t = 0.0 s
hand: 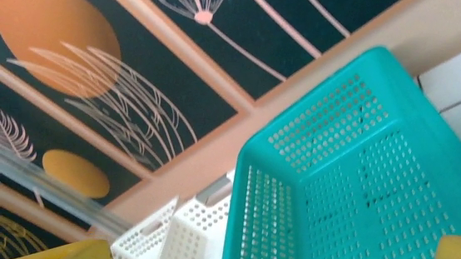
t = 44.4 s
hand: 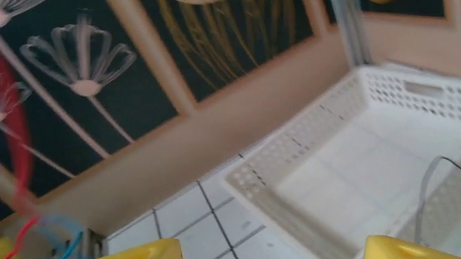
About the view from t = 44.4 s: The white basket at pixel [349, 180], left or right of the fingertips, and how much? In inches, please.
right by 4.9 inches
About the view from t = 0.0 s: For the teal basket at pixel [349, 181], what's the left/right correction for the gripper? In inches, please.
right by 4.4 inches
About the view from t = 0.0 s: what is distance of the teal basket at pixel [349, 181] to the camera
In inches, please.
17.8 inches
